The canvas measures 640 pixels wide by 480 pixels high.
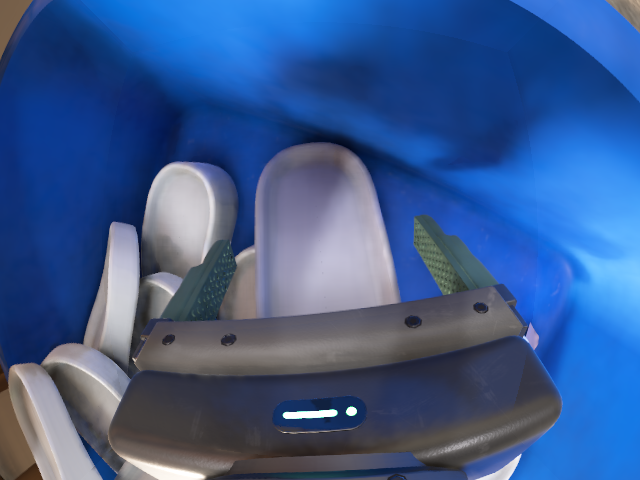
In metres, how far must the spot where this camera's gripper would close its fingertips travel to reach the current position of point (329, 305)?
0.041

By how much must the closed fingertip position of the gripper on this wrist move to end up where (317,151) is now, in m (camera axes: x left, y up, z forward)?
(0.003, 0.068, 0.039)

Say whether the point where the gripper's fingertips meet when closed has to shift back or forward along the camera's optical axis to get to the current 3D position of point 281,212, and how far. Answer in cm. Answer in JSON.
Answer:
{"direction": "forward", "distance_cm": 2.7}

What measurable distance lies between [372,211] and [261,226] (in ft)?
0.236

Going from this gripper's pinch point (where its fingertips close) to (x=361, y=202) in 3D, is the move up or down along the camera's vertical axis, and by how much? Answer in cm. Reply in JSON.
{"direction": "up", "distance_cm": 2.7}

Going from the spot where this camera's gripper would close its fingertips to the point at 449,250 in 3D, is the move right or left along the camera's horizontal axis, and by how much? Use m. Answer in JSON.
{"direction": "right", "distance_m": 0.058}

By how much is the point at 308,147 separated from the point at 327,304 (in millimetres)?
115

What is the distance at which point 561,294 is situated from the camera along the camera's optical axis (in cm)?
21.2

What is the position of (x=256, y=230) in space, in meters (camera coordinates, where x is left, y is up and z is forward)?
(0.040, 0.006, 0.173)

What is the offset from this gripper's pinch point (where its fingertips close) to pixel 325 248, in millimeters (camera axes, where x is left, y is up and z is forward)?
(-2, -4, 15)

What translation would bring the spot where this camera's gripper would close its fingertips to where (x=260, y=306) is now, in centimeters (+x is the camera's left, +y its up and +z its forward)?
(3.7, -3.9, -0.4)

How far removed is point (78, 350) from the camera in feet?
0.481

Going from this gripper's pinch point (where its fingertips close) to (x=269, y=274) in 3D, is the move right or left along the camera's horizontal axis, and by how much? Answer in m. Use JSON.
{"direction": "left", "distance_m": 0.033}

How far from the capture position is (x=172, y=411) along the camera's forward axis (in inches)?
1.93

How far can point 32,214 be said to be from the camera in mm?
140

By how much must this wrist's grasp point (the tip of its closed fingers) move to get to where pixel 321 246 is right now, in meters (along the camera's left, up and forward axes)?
(0.000, -0.003, 0.015)

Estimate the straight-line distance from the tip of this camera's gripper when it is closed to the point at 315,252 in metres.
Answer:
0.016

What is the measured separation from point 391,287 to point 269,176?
0.372 ft

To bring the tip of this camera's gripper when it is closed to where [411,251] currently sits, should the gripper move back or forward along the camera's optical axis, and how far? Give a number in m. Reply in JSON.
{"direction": "forward", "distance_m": 0.074}

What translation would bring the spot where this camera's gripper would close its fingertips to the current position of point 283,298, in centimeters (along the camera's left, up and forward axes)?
(2.4, -3.6, 0.8)
